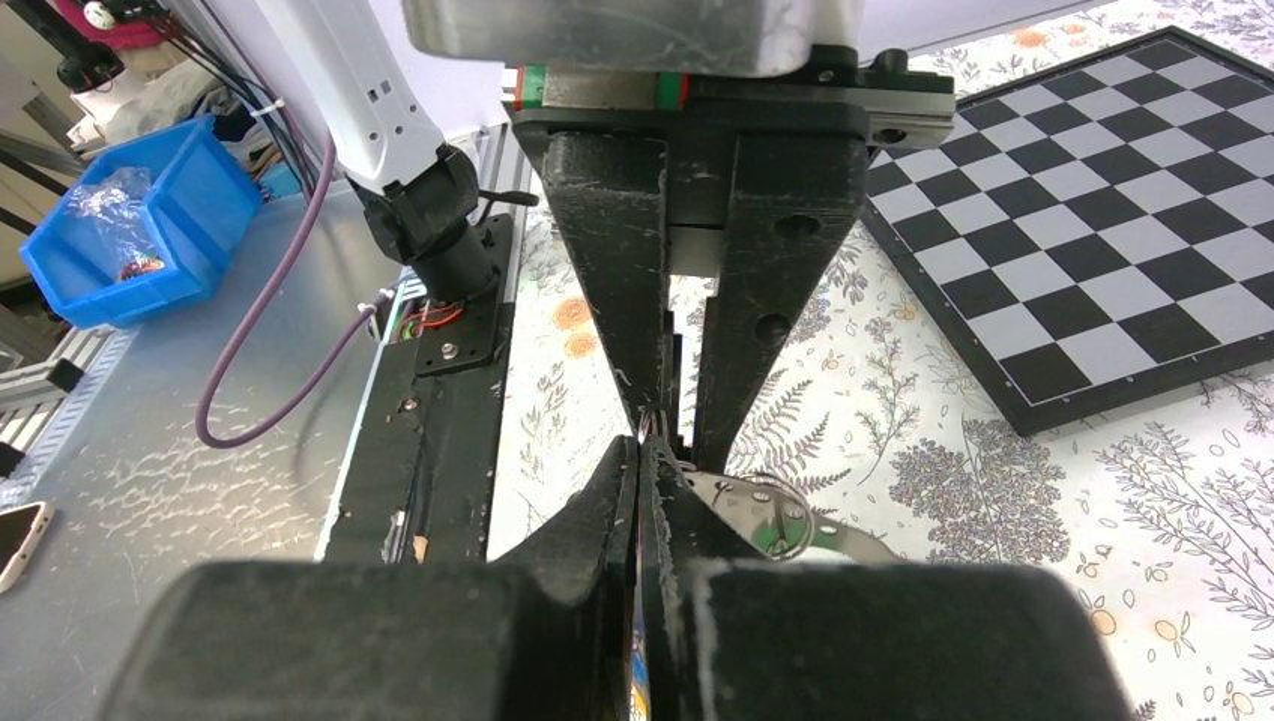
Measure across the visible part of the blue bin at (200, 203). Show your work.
Real size: about 24.8 cm
Edge pixels: (46, 295), (242, 170)
Apparent size = sqrt((242 - 46)^2 + (295 - 170)^2) = 232 px
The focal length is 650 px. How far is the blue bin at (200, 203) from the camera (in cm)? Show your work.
Distance = focal length * real size / apparent size = 650 * 24.8 / 232 = 69.5 cm
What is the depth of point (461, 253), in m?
0.548
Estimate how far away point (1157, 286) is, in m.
0.386
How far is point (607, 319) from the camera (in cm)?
14.3
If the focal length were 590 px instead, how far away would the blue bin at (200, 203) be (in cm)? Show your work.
Distance = focal length * real size / apparent size = 590 * 24.8 / 232 = 63.1 cm
